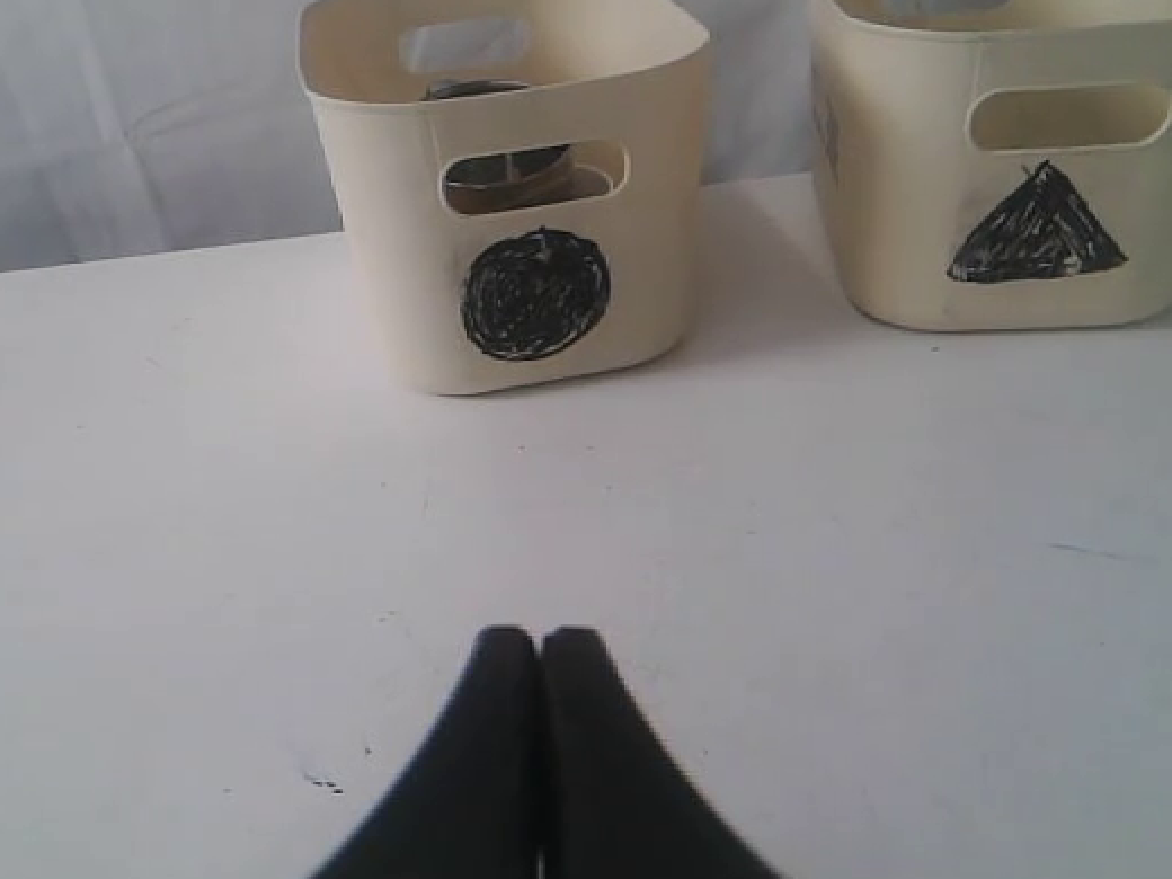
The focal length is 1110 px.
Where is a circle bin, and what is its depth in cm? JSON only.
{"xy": [499, 291], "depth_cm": 48.6}
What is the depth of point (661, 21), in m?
0.555
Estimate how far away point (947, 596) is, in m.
0.383
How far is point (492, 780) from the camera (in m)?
0.085
